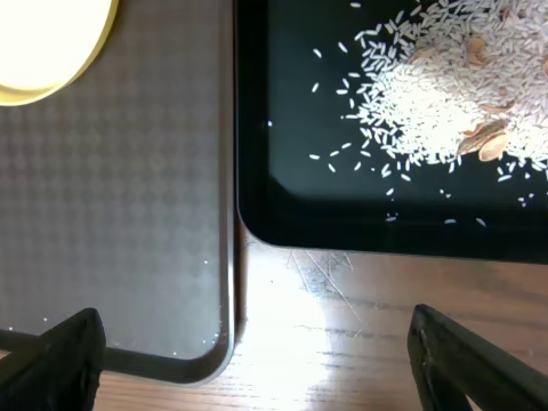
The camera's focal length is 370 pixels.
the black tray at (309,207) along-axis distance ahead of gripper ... 15 cm
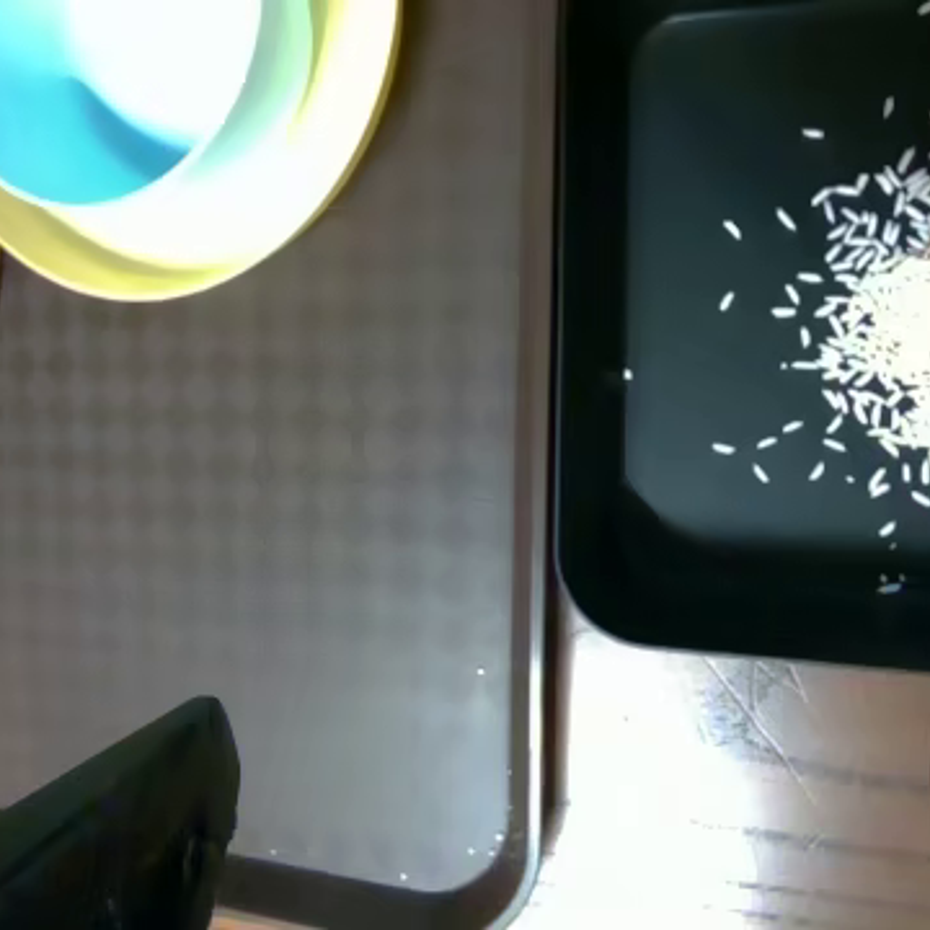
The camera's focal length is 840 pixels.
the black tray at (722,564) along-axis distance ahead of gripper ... 15 cm
